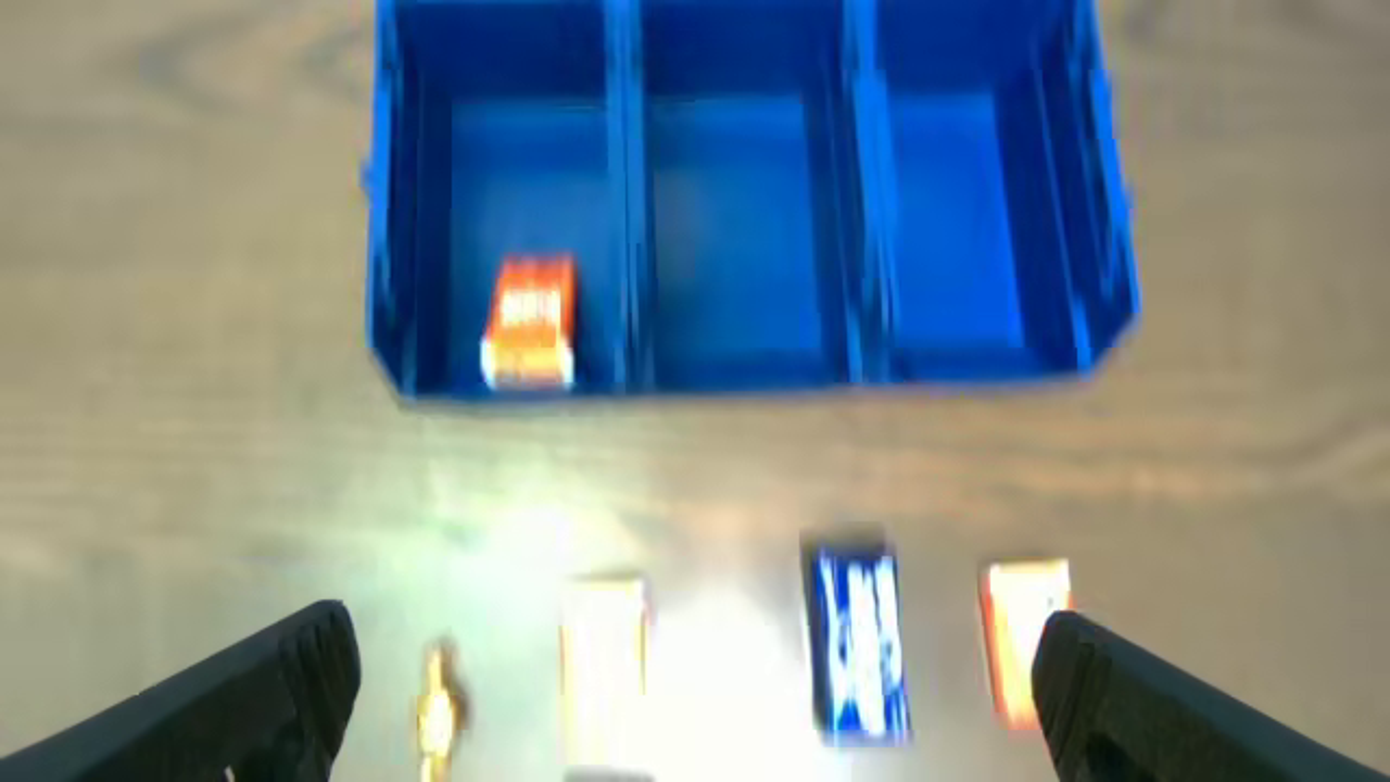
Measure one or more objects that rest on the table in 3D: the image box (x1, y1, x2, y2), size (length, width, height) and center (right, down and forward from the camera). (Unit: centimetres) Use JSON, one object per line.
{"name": "dark blue box", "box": [804, 543, 910, 745], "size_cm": [7.9, 3.7, 3.2], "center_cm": [6.7, 10.6, 30.6]}

